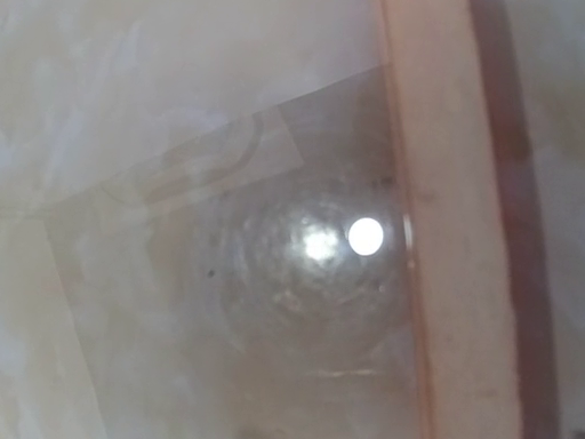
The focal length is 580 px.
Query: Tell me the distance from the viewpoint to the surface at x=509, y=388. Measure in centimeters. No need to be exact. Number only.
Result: 11
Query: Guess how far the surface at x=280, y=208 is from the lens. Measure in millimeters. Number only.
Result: 132
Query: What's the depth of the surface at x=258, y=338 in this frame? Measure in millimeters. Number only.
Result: 132
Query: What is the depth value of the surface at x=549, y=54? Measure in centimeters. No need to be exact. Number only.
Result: 11
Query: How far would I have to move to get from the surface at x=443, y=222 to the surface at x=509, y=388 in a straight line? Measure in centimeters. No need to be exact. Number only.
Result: 3
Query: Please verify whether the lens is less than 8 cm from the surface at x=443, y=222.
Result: no
